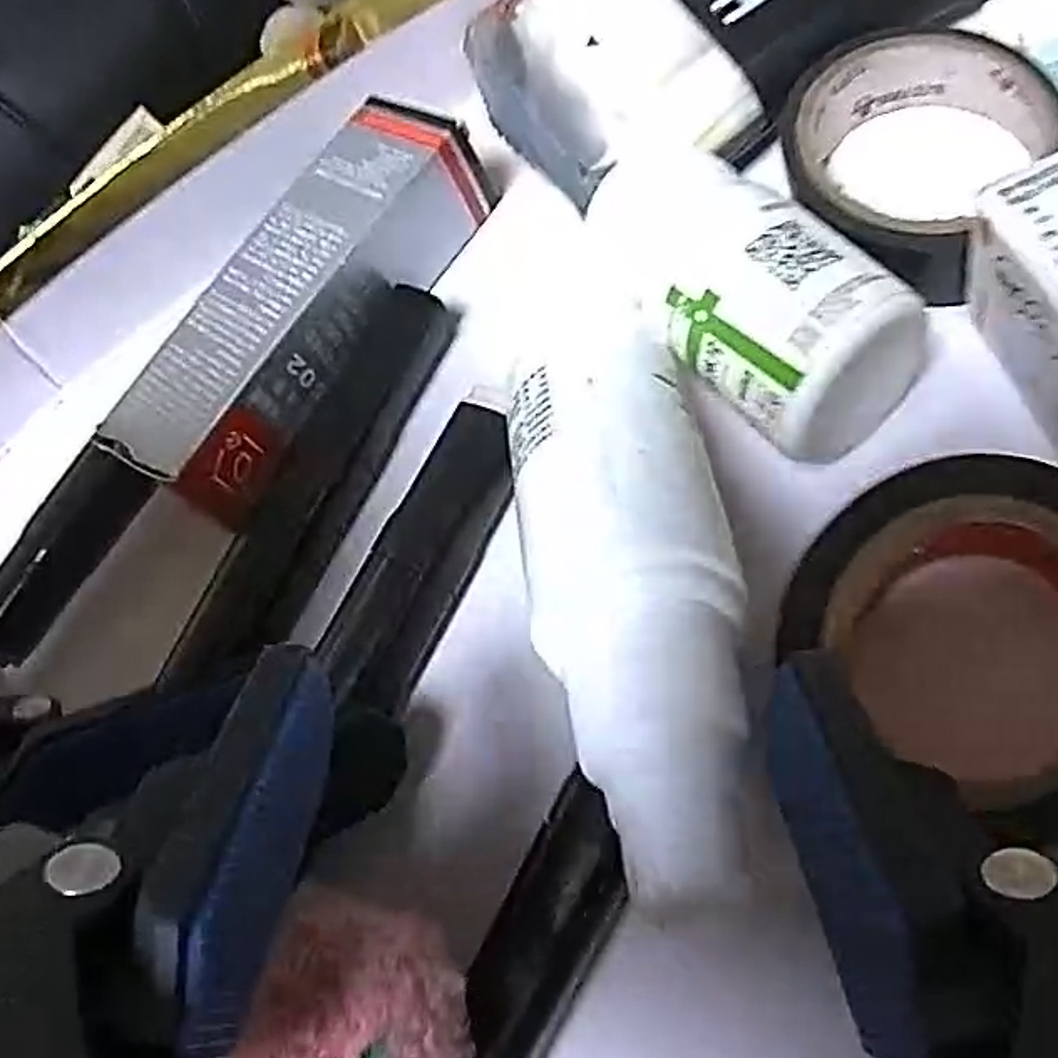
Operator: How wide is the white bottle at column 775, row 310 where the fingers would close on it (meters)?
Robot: 0.033 m
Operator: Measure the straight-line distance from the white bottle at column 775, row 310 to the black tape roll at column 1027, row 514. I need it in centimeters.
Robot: 4.9 cm
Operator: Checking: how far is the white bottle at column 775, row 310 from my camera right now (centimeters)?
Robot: 15.3 cm
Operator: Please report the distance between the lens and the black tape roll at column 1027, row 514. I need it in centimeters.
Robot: 13.6 cm
